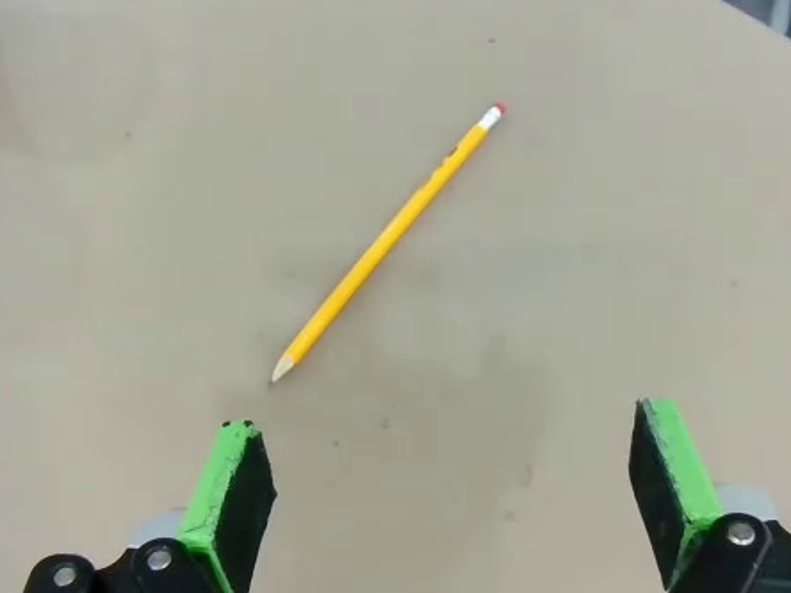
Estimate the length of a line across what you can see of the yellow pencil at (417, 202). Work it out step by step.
Actual size ≈ 17.9 cm
Edges: (271, 380), (499, 104)
Size in the image = √((499 − 271)² + (380 − 104)²) = 358 px
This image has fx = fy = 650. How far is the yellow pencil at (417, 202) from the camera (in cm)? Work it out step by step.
Depth = focal length × actual size / size in the image = 650 × 17.9 / 358 = 32.5 cm
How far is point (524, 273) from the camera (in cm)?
32.5
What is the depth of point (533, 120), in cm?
33.2
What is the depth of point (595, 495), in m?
0.32
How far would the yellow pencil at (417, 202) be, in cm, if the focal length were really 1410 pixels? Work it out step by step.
Depth = focal length × actual size / size in the image = 1410 × 17.9 / 358 = 70.5 cm
